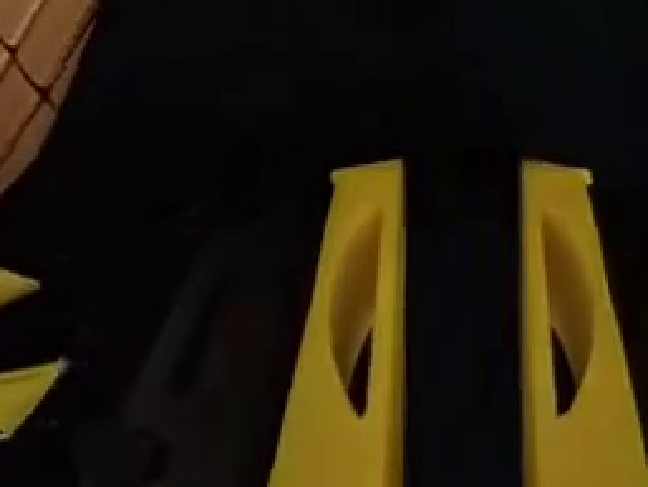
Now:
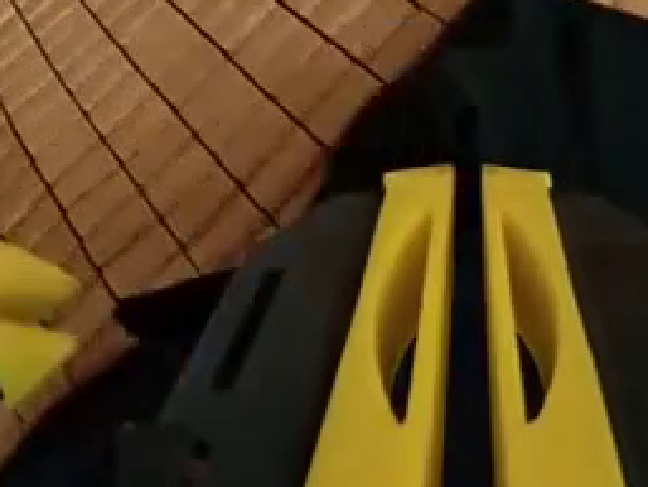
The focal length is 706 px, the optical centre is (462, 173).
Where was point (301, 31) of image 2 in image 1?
out of view
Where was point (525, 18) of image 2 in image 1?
out of view
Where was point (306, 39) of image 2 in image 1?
out of view
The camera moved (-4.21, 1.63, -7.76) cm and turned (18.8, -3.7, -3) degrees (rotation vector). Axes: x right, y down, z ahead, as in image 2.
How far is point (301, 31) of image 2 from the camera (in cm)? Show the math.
Same point in image 1: out of view, so can't triangulate
Estimated depth ≈ 33.0 cm
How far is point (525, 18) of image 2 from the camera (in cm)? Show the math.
Same point in image 1: out of view, so can't triangulate
Estimated depth ≈ 29.3 cm
